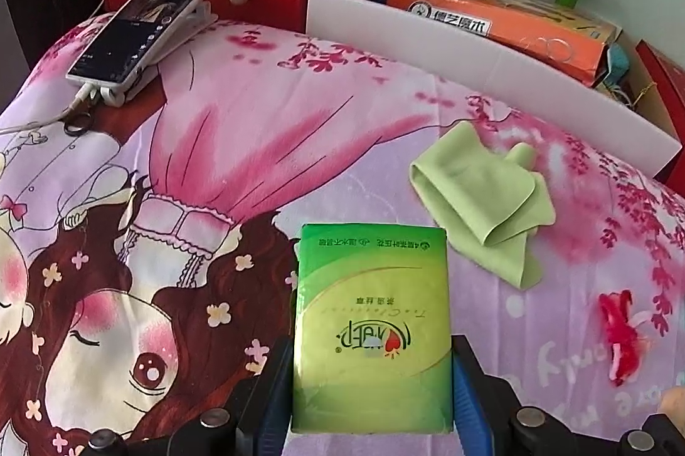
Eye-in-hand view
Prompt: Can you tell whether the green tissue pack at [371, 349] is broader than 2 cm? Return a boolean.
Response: True

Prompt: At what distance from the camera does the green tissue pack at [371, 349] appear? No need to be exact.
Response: Maybe 10 cm.

